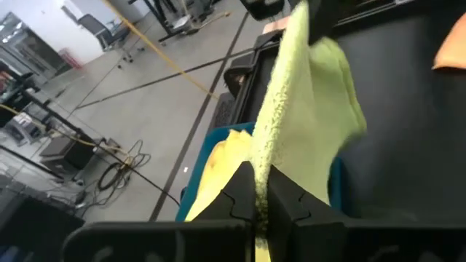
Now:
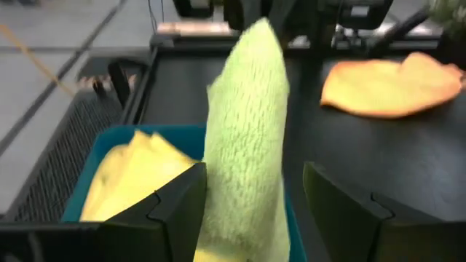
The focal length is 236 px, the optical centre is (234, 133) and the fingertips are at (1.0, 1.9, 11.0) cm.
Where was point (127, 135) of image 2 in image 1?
[225, 133]
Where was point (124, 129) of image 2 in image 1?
[222, 129]
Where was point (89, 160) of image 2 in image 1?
[201, 154]
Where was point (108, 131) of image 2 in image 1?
[212, 132]
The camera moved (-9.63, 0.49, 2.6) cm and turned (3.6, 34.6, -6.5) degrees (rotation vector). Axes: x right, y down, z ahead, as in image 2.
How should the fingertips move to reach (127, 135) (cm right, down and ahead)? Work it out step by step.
In image 1: (225, 133)
Lens distortion: small
Corrected for the turn = (225, 133) rotated by (-3.6, -34.6, 6.5) degrees = (57, 139)
Parallax in x = 57 - 127 = -70 px
Pixels from centre = 57 - 234 = -177 px
Depth = (focal length * move right - pixels from centre * move ahead) / parallax = (236 * (-9.63) - (-177) * 2.6) / (-70) = (-2272.68 - (-460.2)) / (-70) = -1812.48 / (-70) = 25.9 cm
Right of the camera = (x - centre x) * depth / focal length = (127 - 234) * 25.9 / 236 = -11.7 cm
Down from the camera = (y - centre y) * depth / focal length = (135 - 133) * 25.9 / 236 = 0.2 cm
Offset = (right, down, depth) - fingertips = (-11.7, 0.2, 25.9) - (1.0, 1.9, 11.0) = (-12.7, -1.7, 14.9) cm
Would the fingertips close on that exact spot? no
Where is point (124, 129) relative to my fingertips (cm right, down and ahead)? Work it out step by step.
In image 1: (222, 129)
Lens distortion: small
Corrected for the turn = (222, 129) rotated by (-3.6, -34.6, 6.5) degrees = (53, 134)
Parallax in x = 53 - 124 = -71 px
Pixels from centre = 53 - 234 = -181 px
Depth = (focal length * move right - pixels from centre * move ahead) / parallax = (236 * (-9.63) - (-181) * 2.6) / (-71) = (-2272.68 - (-470.6)) / (-71) = -1802.08 / (-71) = 25.4 cm
Right of the camera ~ -12.0 cm
Down from the camera ~ -0.4 cm
Offset = (right, down, depth) - fingertips = (-12.0, -0.4, 25.4) - (1.0, 1.9, 11.0) = (-13.0, -2.3, 14.4) cm
Would the fingertips close on that exact spot? no
